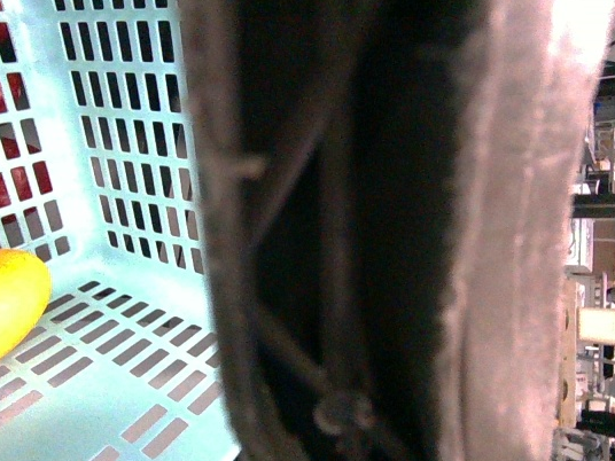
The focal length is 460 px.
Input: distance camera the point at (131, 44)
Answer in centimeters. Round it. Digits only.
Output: 27
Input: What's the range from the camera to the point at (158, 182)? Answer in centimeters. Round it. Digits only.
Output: 30
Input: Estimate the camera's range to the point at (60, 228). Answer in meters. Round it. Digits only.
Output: 0.33
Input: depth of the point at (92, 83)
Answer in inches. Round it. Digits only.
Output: 12
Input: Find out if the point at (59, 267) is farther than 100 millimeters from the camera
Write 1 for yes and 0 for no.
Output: 1
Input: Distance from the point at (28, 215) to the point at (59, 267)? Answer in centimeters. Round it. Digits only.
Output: 4
